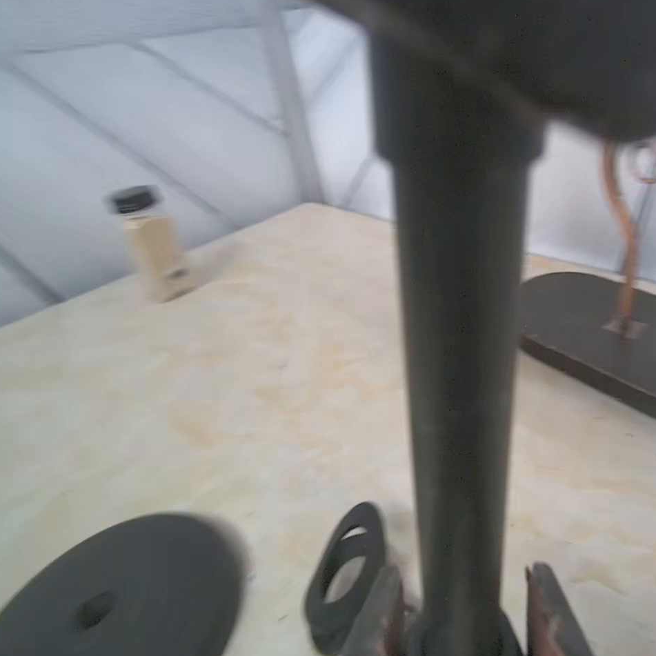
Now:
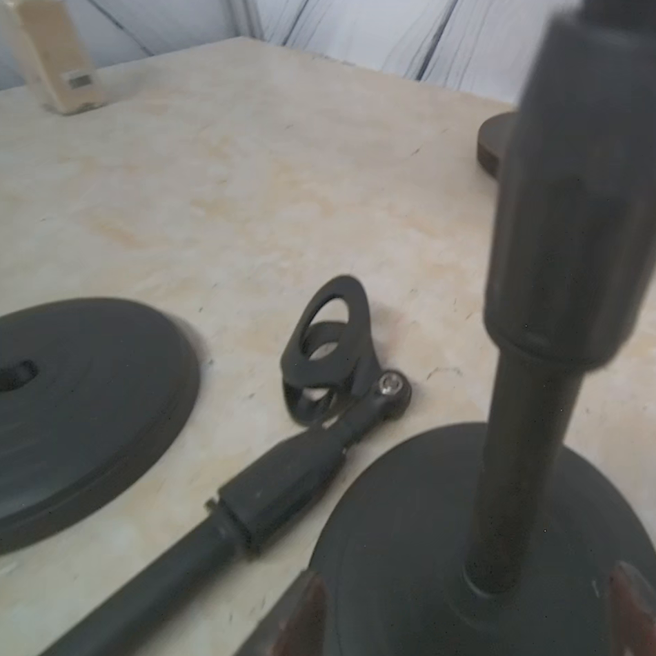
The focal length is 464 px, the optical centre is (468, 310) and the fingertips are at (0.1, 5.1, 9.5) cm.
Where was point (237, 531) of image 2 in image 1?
out of view
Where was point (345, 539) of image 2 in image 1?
out of view
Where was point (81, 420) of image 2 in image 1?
[140, 654]
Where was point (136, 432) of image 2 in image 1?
out of view
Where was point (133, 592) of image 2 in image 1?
out of view
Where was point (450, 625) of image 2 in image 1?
out of view
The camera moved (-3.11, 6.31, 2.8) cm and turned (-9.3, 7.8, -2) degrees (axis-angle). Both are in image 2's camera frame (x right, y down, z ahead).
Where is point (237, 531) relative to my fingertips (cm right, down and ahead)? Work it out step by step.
In image 1: out of view, so can't triangulate
Depth: about 14.3 cm
Right of the camera: about -7.1 cm
Down from the camera: about 6.3 cm
Offset = (right, down, depth) - fingertips = (-7.1, 6.3, 14.3) - (0.1, 5.1, 9.5) = (-7.2, 1.2, 4.8) cm
Between the fingers? no
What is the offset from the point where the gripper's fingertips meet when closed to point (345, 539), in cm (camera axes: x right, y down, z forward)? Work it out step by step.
In image 1: out of view, so can't triangulate
Depth: about 13.8 cm
Right of the camera: about -3.7 cm
Down from the camera: about 6.3 cm
Offset = (right, down, depth) - fingertips = (-3.7, 6.3, 13.8) - (0.1, 5.1, 9.5) = (-3.8, 1.2, 4.3) cm
Between the fingers? no
